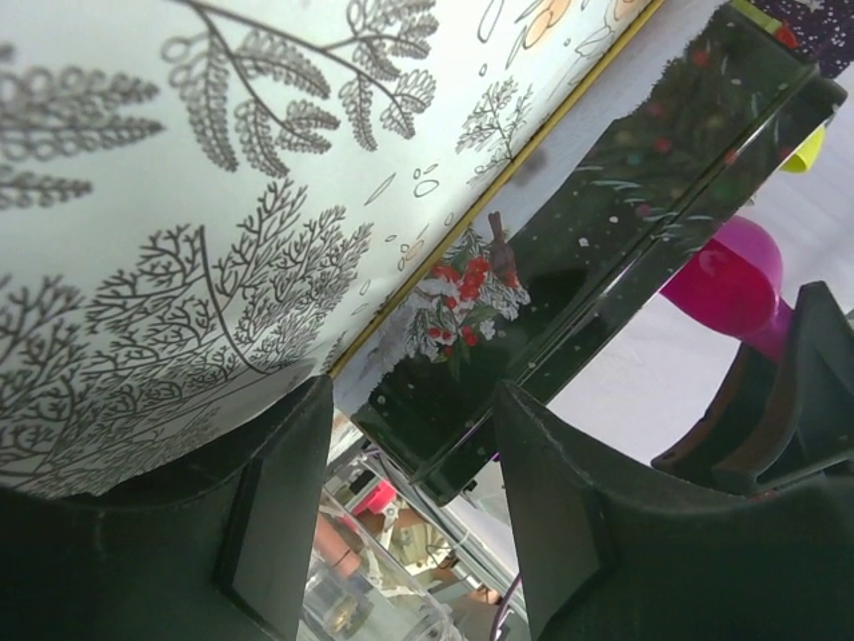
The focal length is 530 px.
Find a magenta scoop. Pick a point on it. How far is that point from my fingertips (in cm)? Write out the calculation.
Where the fingertips would meet: pixel (411, 388), depth ≈ 14.9 cm
Magenta scoop: pixel (727, 286), depth ≈ 24.6 cm
Forward = object depth - fingertip depth = 24.6 - 14.9 = 9.7 cm
Right of the fingertips ≈ 14.9 cm
Down from the fingertips ≈ -3.6 cm
Total distance = √(forward² + right² + down²) = √(9.7² + 14.9² + (-3.6)²) = 18.1 cm
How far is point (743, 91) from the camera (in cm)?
12.7
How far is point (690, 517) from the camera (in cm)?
4.3
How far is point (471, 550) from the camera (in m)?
0.995
